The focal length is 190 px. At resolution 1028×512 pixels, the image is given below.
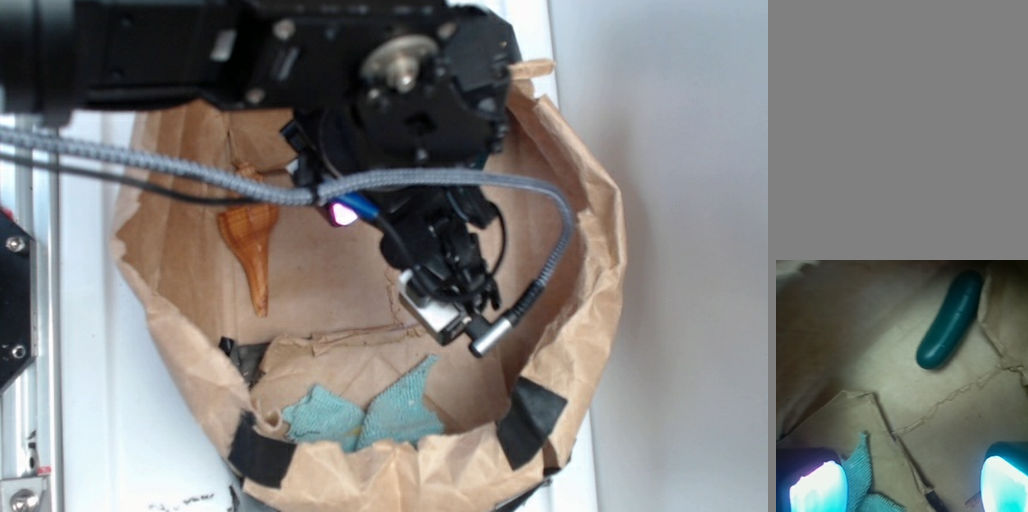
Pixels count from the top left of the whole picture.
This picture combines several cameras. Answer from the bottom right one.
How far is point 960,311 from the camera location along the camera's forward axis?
125mm

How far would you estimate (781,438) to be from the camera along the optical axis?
16.9cm

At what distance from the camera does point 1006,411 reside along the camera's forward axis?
135mm

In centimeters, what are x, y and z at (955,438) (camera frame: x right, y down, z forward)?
(4.1, 4.0, 14.3)

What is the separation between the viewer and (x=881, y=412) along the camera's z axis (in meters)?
0.15

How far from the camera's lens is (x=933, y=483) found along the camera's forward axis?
14.6 cm

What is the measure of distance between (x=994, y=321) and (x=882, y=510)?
17.0 centimetres

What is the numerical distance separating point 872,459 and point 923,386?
2.89 inches

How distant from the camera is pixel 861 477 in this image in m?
0.15

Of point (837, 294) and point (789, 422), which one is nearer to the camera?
point (837, 294)

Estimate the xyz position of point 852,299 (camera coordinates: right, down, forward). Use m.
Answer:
(-0.034, -0.060, 0.132)

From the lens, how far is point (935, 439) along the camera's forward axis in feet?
0.48

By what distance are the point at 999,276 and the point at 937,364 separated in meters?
0.07

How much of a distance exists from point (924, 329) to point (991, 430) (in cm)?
9.1

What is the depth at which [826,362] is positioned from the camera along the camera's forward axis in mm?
153
